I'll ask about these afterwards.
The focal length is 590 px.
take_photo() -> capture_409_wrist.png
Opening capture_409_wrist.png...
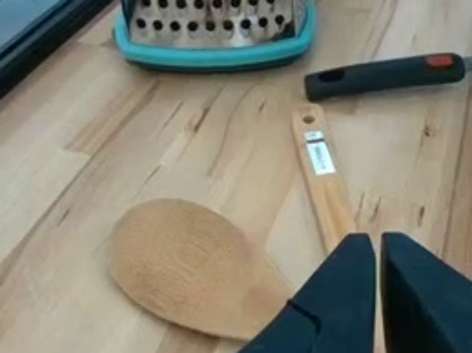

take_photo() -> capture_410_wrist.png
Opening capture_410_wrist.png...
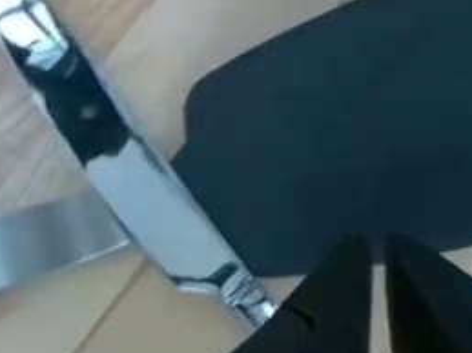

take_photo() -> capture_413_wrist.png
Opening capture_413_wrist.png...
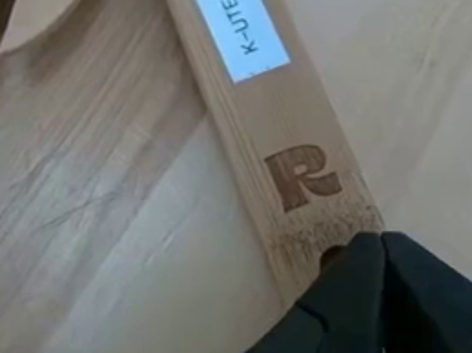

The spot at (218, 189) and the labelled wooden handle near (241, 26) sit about 3.4 cm from each other.
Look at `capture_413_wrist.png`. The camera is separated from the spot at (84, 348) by 11.2 cm.
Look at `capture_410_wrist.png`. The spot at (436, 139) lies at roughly 15.7 cm from the camera.
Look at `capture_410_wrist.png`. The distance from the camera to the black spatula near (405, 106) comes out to 15.8 cm.
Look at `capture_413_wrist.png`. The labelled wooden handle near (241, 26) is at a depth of 12.1 cm.
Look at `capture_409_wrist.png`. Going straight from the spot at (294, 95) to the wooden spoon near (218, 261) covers 16.3 cm.
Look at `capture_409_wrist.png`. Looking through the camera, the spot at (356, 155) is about 38.2 cm away.
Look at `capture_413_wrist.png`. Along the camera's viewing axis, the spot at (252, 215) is 11.2 cm out.
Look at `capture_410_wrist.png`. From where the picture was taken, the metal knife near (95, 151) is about 16.2 cm away.
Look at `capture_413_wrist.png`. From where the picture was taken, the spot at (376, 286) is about 8.0 cm away.
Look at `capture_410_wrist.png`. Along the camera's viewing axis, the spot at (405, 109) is 15.8 cm out.
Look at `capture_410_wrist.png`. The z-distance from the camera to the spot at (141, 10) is 17.8 cm.
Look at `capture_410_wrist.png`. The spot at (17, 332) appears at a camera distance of 17.3 cm.
